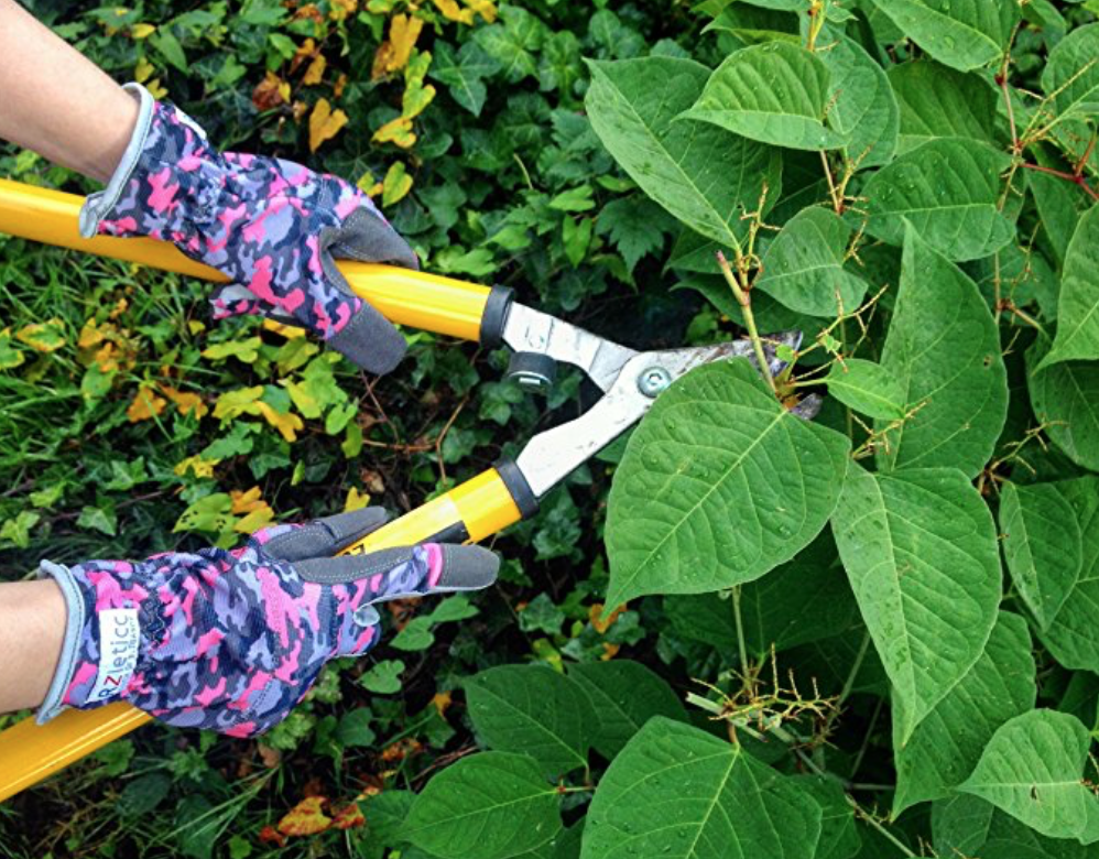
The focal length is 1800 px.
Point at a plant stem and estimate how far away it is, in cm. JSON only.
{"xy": [748, 319], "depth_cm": 88.2}
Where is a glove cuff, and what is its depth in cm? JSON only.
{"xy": [93, 640], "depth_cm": 94.2}
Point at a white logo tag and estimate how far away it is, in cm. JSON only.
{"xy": [116, 652], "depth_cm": 94.2}
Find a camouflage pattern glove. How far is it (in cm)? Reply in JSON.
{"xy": [237, 620], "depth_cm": 97.6}
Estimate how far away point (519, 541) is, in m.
1.282
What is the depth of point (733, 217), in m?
0.932
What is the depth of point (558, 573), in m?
1.299
